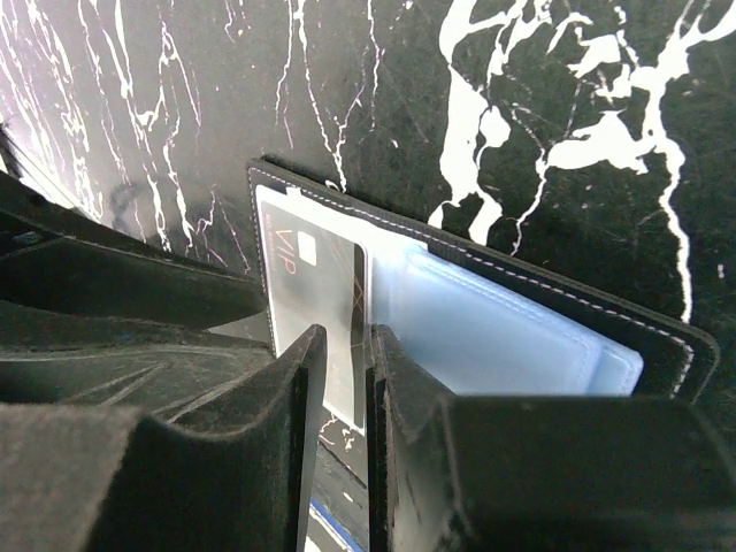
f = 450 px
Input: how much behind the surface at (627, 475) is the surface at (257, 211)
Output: 149 mm
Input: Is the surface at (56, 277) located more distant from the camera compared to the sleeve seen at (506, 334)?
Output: yes
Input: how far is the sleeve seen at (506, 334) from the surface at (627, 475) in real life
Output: 87 mm
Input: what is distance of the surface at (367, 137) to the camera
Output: 132 mm
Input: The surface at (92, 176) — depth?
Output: 343 mm
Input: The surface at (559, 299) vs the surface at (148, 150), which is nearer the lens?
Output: the surface at (559, 299)
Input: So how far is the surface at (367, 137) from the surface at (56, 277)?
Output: 111 mm
